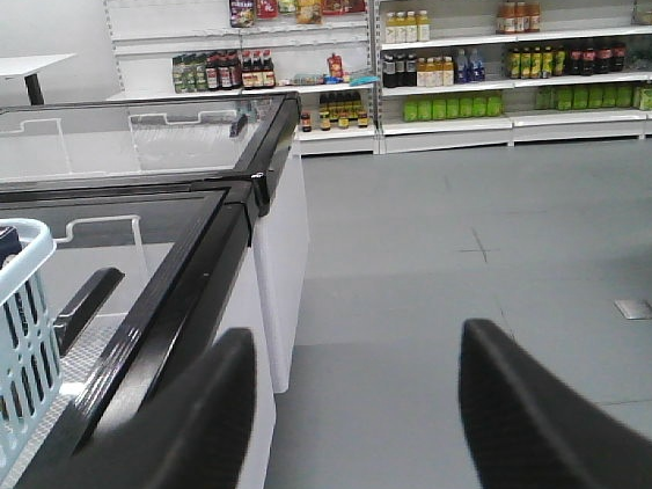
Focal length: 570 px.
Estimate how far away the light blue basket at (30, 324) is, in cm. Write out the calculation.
True span ≈ 16.9 cm
Endpoints: (30, 220), (30, 435)
Apparent span = 435 - 220 = 215 px
Depth = focal length × true span / apparent span = 570 × 16.9 / 215 = 44.8 cm
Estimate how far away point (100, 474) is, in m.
0.066
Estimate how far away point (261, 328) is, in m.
1.071
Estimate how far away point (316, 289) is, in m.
2.297
